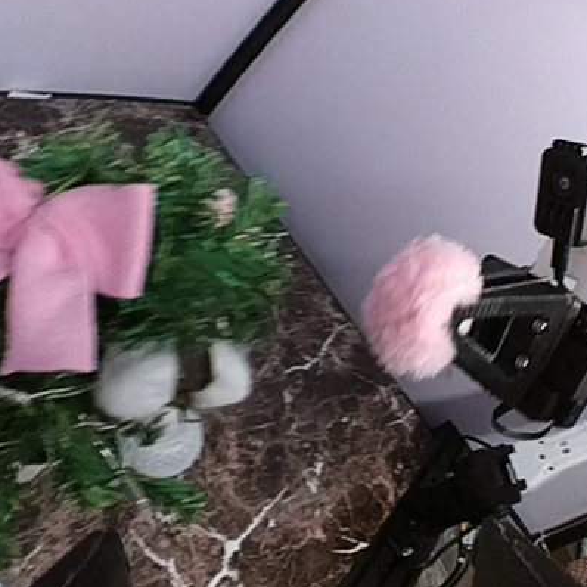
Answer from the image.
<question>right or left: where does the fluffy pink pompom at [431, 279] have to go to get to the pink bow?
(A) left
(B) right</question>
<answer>A</answer>
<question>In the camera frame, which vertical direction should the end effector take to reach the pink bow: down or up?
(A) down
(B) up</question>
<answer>B</answer>
